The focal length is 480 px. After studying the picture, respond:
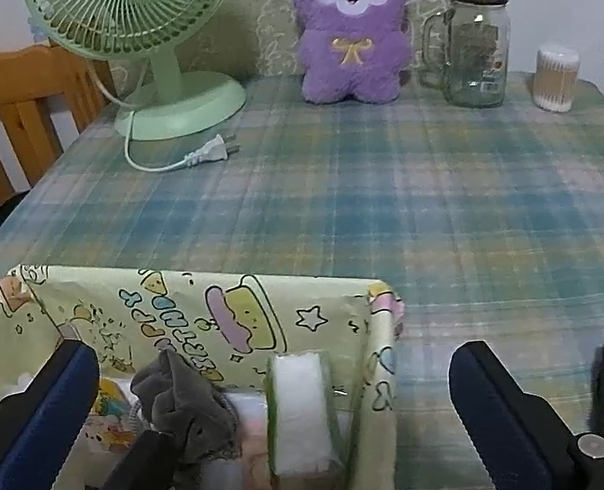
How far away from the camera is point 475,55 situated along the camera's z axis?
1.587 ft

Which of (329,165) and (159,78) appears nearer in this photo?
(329,165)

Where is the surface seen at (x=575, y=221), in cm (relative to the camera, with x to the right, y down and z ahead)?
(23.2, -1.6, 35.6)

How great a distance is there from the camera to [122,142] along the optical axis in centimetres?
53.4

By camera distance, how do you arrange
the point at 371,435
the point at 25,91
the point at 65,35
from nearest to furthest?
the point at 371,435, the point at 65,35, the point at 25,91

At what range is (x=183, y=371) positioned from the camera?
0.214 meters

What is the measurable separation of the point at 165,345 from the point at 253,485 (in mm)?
84

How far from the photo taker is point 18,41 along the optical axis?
0.612 metres

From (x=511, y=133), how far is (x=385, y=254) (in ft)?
0.795

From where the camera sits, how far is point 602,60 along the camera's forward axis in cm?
56.4

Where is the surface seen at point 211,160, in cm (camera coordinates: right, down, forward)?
(-9.2, -8.6, 47.4)

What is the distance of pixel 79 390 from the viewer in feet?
0.327

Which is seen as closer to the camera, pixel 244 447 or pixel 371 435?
pixel 371 435

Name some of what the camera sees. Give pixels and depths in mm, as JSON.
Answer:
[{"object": "yellow cartoon-print basket", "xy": [374, 380], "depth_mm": 163}, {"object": "green tissue pack", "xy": [304, 415], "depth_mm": 161}, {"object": "plaid tablecloth", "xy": [431, 188], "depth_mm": 410}]

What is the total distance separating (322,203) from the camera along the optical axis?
0.405m

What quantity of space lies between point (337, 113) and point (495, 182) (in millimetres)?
209

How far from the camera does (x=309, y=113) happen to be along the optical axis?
1.773 ft

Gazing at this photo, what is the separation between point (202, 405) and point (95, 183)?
1.133 feet
